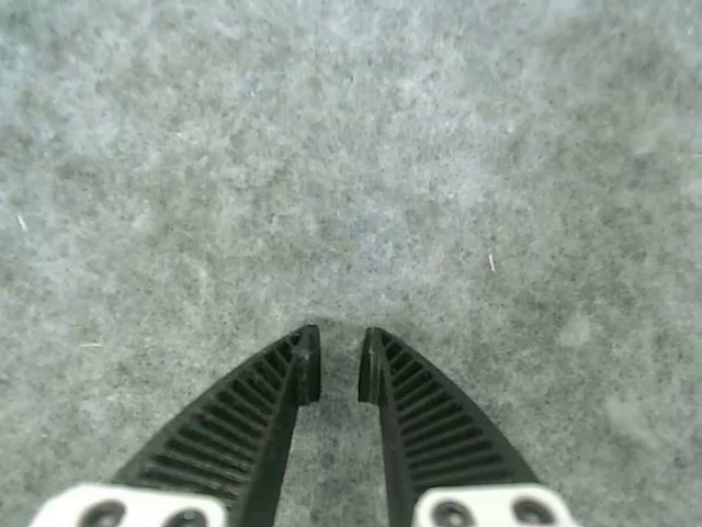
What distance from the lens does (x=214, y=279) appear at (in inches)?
4.77

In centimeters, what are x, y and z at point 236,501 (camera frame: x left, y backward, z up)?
(1.9, -7.6, -3.6)

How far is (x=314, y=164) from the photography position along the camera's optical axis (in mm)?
122

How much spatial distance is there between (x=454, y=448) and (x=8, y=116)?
0.400 ft

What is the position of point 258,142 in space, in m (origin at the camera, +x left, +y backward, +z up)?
(0.025, -0.120, 0.030)

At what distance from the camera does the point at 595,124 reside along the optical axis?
128 millimetres

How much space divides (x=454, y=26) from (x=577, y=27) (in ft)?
0.105

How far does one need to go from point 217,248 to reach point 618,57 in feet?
0.370

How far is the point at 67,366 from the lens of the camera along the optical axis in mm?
119

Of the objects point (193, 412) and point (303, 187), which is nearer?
point (193, 412)

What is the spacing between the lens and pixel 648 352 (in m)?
0.133

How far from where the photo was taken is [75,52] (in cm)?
11.5

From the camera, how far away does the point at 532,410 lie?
0.130m

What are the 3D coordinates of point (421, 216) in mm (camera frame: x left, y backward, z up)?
(-15, -125, 12)

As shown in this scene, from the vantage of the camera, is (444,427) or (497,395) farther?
(497,395)

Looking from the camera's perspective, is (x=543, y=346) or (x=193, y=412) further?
(x=543, y=346)

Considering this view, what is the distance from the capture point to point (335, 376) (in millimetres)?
125

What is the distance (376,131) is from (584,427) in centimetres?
9.4

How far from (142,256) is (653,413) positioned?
0.138 meters

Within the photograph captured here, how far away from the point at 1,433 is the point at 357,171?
0.351 ft

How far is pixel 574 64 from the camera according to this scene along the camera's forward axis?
127mm
